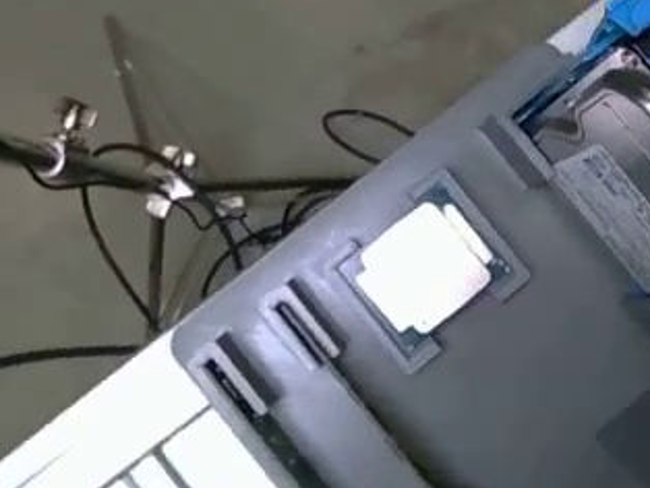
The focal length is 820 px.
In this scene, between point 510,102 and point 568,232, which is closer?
point 510,102

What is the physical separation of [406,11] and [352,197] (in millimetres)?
911

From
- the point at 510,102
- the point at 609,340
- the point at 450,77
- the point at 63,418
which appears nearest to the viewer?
the point at 510,102

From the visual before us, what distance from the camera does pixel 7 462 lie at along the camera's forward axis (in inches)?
14.07

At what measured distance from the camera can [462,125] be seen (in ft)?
1.113

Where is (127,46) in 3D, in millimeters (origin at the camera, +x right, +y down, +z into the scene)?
(-293, -294, 1215)

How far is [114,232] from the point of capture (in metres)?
1.211

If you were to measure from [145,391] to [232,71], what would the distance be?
0.907 metres

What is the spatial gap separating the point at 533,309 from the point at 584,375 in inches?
1.37

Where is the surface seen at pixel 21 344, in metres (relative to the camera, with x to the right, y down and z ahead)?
(-0.444, 0.147, 1.220)

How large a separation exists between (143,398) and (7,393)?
961 mm

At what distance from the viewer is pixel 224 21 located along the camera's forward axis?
3.956 feet

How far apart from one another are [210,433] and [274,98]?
0.893 metres

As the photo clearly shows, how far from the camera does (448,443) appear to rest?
33.8cm

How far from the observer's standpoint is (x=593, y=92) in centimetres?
22.0

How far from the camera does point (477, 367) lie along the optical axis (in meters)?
0.338

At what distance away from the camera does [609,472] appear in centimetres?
33.4

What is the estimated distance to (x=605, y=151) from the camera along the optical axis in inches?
9.46

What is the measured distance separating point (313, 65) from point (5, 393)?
662 mm

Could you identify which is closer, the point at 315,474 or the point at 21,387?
the point at 315,474

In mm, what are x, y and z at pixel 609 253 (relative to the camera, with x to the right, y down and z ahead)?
(119, 4, 334)

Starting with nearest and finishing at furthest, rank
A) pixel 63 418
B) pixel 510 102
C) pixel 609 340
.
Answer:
pixel 510 102 → pixel 609 340 → pixel 63 418

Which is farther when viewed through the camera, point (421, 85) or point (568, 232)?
point (421, 85)
